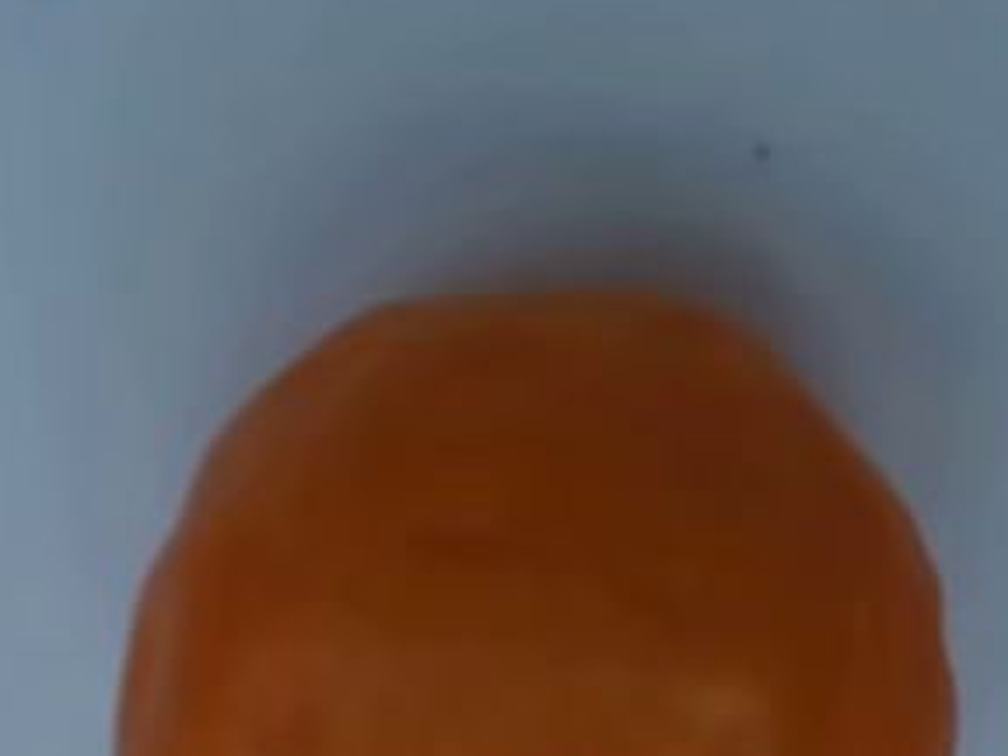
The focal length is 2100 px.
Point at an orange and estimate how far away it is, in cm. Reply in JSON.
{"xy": [533, 712], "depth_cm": 16.0}
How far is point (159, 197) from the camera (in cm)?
20.1
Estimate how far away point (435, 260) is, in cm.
20.4
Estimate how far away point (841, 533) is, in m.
0.169
